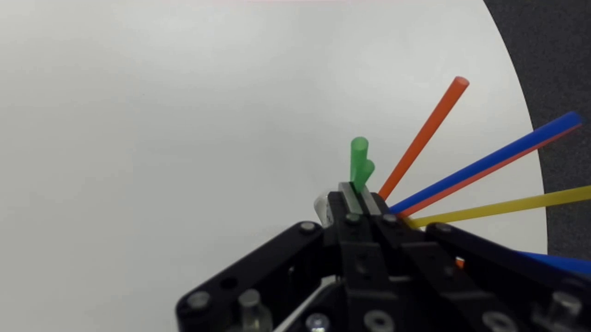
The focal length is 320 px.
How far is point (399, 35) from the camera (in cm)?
44.9
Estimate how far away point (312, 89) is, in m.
0.398
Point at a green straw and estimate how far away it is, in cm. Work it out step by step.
Pixel: (364, 171)
Edges: (354, 187), (370, 160)
Size in the image = √((370 − 354)² + (187 − 160)²) = 31 px
Physical size ≈ 1.6 cm
Distance = focal length × physical size / size in the image = 320 × 1.6 / 31 = 16.5 cm
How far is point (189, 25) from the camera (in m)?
0.371
